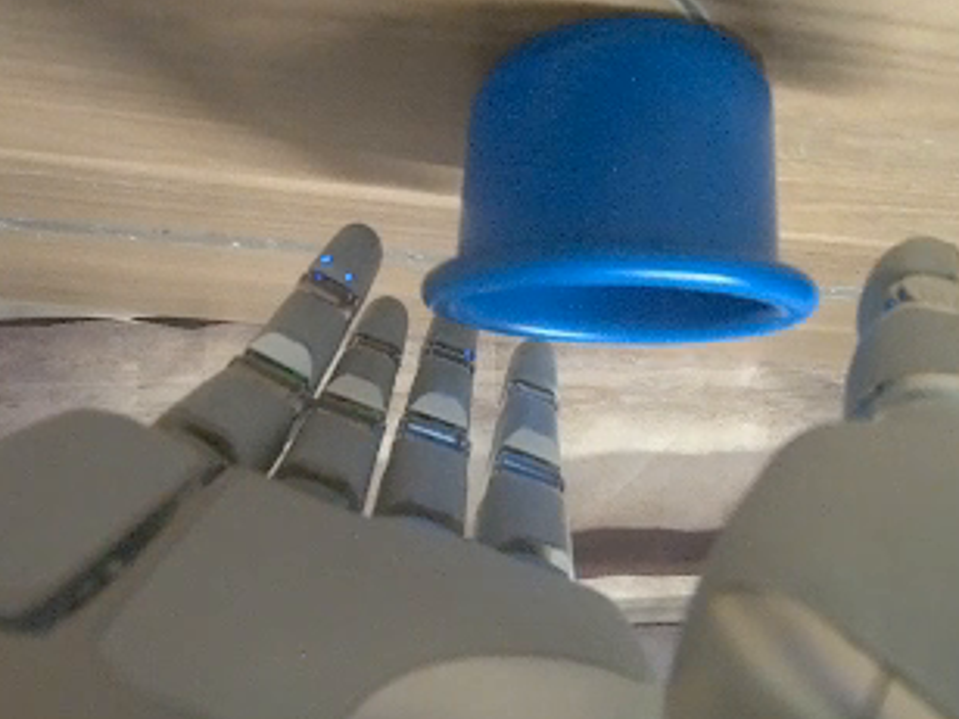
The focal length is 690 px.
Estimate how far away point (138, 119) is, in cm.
18.2
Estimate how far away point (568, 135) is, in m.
0.12
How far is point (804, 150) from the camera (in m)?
0.18
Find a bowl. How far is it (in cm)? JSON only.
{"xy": [621, 178], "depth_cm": 11.1}
